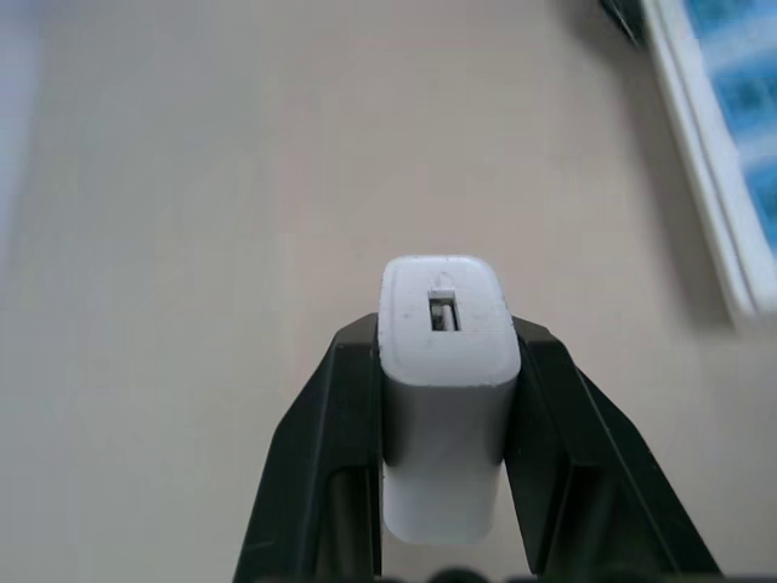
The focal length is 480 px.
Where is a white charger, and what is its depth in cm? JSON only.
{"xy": [446, 389], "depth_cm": 7.4}
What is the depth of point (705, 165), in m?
0.186
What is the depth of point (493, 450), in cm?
8.2
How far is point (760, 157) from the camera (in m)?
0.171
